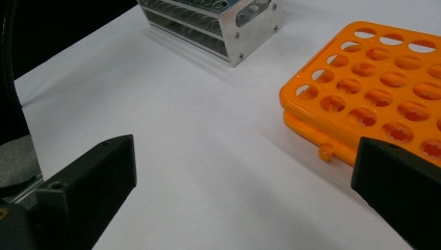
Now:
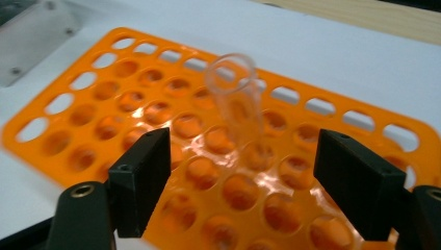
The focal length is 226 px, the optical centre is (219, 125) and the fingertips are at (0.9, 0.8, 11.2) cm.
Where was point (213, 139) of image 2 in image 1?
out of view
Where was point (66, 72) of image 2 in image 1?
[320, 54]
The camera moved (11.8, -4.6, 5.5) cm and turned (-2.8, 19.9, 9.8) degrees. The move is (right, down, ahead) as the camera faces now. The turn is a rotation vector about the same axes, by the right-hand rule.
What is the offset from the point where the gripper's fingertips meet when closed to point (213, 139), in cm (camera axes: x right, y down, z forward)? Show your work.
In image 1: out of view, so can't triangulate
Depth by eye ≈ 13.1 cm
Right of the camera = (x - centre x) * depth / focal length = (213 - 219) * 13.1 / 226 = -0.3 cm
Down from the camera = (y - centre y) * depth / focal length = (139 - 125) * 13.1 / 226 = 0.8 cm
Offset = (right, down, depth) - fingertips = (-0.3, 0.8, 13.1) - (0.9, 0.8, 11.2) = (-1.2, 0.0, 1.9) cm
Between the fingers? no
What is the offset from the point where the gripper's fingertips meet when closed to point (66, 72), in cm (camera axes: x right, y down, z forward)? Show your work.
In image 1: (320, 54)
Lens distortion: small
Without the rotation = (320, 54) rotated by (2.8, -19.9, -9.8) degrees = (224, 39)
Parallax in x = 224 - 66 = 158 px
Pixels from centre = 224 - 219 = 5 px
Depth = (focal length * move right - pixels from centre * move ahead) / parallax = (226 * 11.8 - 5 * 5.5) / 158 = (2666.8 - 27.5) / 158 = 2639.3 / 158 = 16.7 cm
Right of the camera ≈ -11.5 cm
Down from the camera ≈ -4.0 cm
Offset = (right, down, depth) - fingertips = (-11.5, -4.0, 16.7) - (0.9, 0.8, 11.2) = (-12.4, -4.8, 5.5) cm
Between the fingers? no
